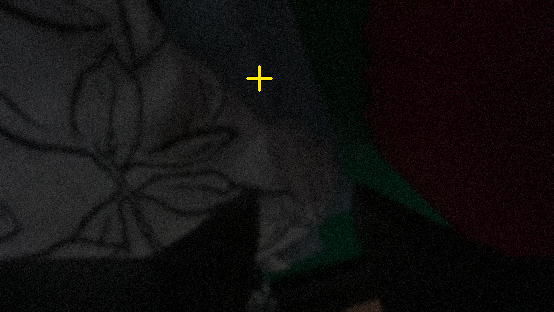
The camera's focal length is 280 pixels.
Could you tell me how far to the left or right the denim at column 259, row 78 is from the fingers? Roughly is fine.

left: 0.02 meters

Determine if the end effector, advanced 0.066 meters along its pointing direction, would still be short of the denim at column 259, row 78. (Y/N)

N

